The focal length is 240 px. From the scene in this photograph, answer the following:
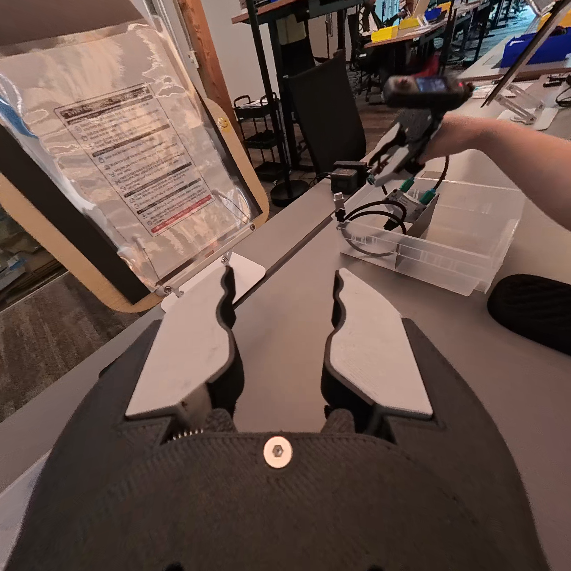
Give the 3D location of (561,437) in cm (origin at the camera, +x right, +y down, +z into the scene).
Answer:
(32.2, 17.7, 28.0)

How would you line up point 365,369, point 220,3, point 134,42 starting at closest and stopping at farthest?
point 365,369
point 134,42
point 220,3

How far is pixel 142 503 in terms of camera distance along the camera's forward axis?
4.3 cm

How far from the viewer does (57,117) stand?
29.1cm

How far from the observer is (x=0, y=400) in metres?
1.37

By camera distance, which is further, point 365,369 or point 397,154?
point 397,154

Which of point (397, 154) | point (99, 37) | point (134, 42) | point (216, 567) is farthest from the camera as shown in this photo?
point (397, 154)

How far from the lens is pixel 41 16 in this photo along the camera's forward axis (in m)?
0.29

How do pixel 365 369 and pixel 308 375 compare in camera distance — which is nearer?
pixel 365 369

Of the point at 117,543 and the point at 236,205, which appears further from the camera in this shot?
the point at 236,205

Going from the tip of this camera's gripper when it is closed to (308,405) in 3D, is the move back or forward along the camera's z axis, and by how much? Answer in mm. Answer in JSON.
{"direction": "forward", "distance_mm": 212}

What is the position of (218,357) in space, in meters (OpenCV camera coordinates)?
(-0.021, 0.023, 0.075)

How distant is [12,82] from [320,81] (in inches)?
39.73

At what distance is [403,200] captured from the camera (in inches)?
20.98

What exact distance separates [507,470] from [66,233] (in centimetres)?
43.9

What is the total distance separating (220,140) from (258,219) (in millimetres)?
149

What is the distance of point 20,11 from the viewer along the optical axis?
0.28 meters

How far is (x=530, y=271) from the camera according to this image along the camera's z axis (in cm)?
43.7

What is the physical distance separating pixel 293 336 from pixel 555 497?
0.35 m

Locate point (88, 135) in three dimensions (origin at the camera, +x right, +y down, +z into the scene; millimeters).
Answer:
(-256, -195, 312)

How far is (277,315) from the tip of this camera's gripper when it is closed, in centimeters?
34.4

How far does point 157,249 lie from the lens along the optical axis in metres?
0.38

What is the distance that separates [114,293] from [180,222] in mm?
147

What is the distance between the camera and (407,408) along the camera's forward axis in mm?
62

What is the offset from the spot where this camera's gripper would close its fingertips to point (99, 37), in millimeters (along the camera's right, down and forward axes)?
(-235, -304, 159)

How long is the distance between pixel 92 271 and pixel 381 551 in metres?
0.42

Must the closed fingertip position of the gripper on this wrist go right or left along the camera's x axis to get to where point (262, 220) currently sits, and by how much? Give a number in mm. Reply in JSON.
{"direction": "left", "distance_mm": 47}
